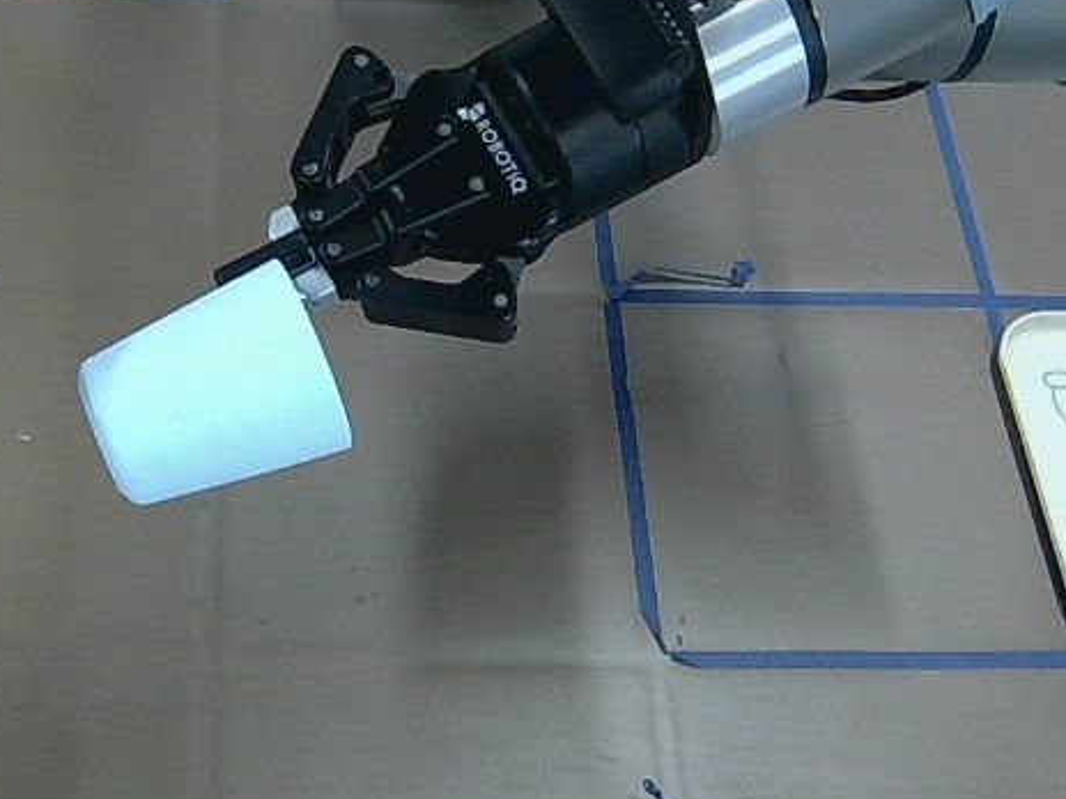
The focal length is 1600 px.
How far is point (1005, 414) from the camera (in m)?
0.95
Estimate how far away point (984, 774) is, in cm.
83.9
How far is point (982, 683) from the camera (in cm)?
86.8
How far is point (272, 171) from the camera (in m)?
1.01
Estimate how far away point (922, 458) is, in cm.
94.1
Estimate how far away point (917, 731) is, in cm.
85.6
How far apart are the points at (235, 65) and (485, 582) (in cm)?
39.8
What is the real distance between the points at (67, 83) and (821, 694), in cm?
59.7
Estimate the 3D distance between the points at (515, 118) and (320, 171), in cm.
7.6
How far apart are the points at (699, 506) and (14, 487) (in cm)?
38.8
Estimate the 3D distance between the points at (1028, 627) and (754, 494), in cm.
16.2
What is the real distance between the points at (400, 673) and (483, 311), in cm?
32.5
